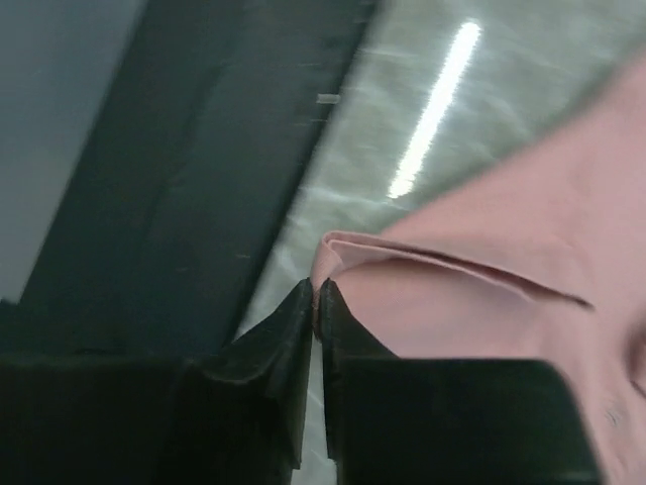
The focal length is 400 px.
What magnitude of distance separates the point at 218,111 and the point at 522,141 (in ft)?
0.611

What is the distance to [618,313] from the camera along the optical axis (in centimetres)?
25.5

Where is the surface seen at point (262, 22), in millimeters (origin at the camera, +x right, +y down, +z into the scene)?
(-39, -126, 227)

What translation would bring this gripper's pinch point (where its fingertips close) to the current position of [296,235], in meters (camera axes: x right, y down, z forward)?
(-0.015, -0.021, 0.089)

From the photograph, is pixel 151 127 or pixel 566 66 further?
pixel 566 66

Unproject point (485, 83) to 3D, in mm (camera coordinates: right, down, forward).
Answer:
(95, -97, 243)

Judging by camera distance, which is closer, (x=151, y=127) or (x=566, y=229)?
(x=151, y=127)

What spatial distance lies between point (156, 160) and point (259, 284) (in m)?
0.093

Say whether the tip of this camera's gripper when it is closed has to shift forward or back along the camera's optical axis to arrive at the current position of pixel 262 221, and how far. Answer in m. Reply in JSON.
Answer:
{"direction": "forward", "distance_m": 0.086}

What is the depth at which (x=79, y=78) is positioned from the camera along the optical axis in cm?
22.3

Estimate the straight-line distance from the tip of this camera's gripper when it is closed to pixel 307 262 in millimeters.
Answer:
91

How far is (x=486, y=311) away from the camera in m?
0.246

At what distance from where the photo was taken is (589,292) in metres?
0.251

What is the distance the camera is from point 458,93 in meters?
0.242

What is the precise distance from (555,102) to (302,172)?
0.166m

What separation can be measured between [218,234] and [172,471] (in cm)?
21.2

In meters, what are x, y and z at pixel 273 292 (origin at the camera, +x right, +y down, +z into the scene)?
(-0.035, 0.031, 0.239)

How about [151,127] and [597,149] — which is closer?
[151,127]

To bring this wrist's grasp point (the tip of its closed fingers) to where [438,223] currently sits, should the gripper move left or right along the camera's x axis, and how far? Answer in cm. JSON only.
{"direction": "right", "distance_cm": 7.0}

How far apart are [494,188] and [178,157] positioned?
189mm

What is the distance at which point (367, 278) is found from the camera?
236mm

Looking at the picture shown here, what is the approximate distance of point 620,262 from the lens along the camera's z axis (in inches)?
9.91

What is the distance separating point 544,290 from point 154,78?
0.266 m

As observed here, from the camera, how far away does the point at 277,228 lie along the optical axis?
0.777 feet

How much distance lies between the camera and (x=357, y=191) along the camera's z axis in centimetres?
24.0
